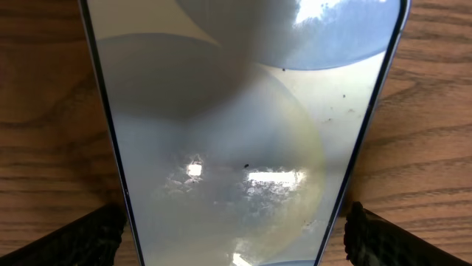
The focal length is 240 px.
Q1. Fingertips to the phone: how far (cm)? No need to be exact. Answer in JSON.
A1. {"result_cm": 6}

